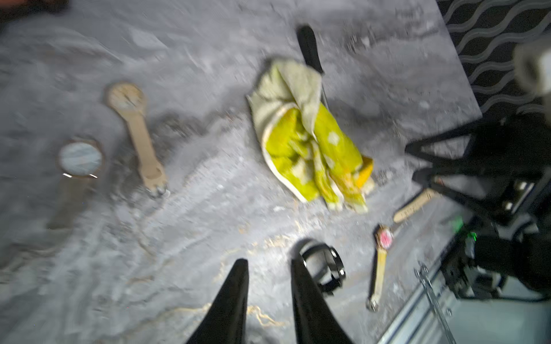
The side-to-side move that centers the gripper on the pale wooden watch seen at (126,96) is 15.9 centimetres to the left.
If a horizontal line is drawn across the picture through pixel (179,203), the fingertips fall below it.
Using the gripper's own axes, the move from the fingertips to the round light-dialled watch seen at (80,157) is 18.6 centimetres to the left, 0.8 centimetres up and 10.6 centimetres forward.
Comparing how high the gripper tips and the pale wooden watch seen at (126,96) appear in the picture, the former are lower.
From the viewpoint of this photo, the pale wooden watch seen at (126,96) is 21.0 centimetres away.
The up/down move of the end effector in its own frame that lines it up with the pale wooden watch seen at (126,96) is 5.3 centimetres up.
